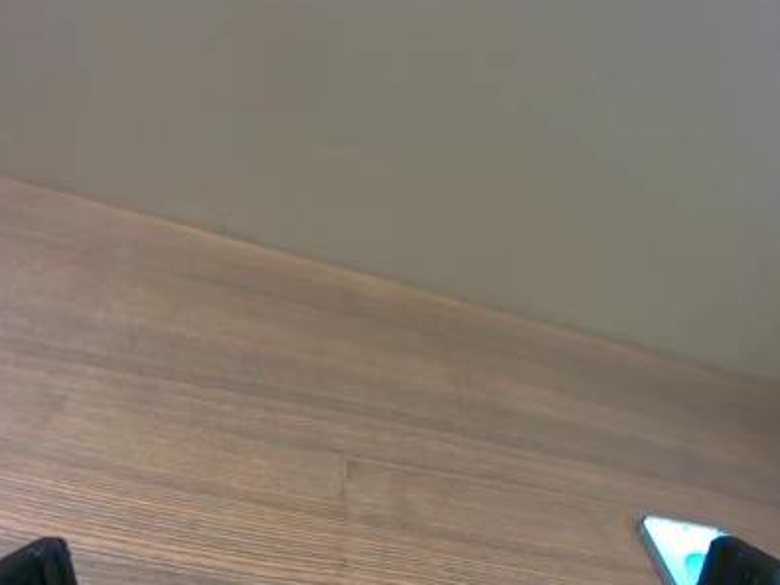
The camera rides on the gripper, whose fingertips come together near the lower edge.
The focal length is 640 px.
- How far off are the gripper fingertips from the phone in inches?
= 15.0
